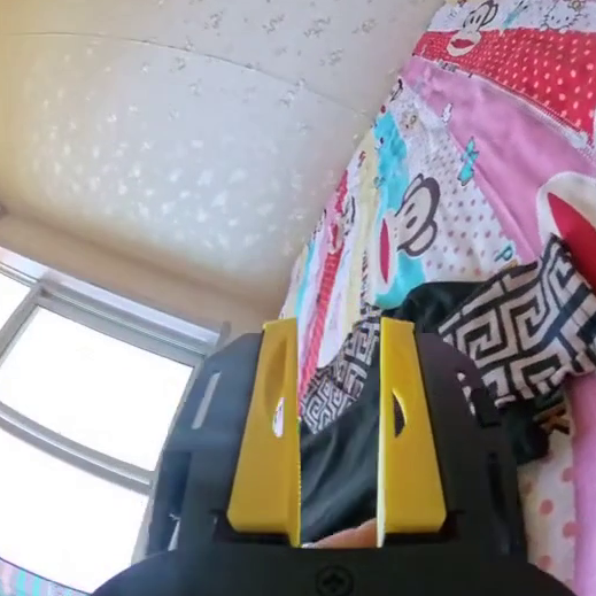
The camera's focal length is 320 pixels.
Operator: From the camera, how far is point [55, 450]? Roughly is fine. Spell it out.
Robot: one hundred twenty-four centimetres
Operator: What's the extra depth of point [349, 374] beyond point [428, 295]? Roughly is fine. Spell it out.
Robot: eleven centimetres
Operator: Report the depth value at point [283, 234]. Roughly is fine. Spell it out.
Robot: one hundred sixty-one centimetres
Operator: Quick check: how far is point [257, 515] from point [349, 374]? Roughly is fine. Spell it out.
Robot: thirty-six centimetres
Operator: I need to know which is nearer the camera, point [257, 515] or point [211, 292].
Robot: point [257, 515]
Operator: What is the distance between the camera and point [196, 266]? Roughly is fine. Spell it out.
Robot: one hundred eighty-eight centimetres
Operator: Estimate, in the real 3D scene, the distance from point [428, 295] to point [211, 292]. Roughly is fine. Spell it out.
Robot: one hundred seventy-nine centimetres
